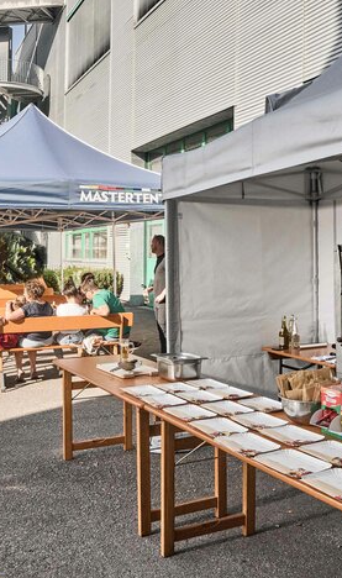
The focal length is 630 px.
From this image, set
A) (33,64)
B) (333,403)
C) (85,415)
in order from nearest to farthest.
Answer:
(333,403), (85,415), (33,64)

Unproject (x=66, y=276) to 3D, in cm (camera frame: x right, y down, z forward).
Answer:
(-387, -47, 2338)

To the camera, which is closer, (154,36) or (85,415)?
(85,415)

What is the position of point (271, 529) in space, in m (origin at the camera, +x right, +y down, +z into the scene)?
(0.60, 1.44, 3.67)

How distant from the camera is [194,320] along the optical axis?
533cm

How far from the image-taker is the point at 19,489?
4426 millimetres

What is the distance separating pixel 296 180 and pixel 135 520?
348 cm

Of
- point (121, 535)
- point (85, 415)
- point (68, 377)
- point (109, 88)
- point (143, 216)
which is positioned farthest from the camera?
point (109, 88)

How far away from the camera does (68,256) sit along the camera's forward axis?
2587cm

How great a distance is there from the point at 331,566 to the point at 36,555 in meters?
1.59

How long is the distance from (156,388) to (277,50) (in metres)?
9.03

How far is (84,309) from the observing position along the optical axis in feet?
27.9

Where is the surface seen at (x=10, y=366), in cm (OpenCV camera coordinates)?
(-246, 119, 971)

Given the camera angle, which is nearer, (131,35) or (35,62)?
(131,35)

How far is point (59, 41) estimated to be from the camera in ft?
90.5

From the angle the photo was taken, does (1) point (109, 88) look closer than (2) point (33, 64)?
Yes

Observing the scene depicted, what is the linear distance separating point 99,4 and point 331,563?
22.5 metres

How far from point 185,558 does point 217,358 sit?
2415mm

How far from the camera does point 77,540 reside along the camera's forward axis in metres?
3.58

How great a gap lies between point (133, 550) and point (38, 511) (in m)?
0.85

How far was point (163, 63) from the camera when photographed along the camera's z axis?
1629 cm

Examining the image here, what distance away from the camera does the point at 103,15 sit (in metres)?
21.8

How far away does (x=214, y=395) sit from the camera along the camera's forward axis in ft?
11.5
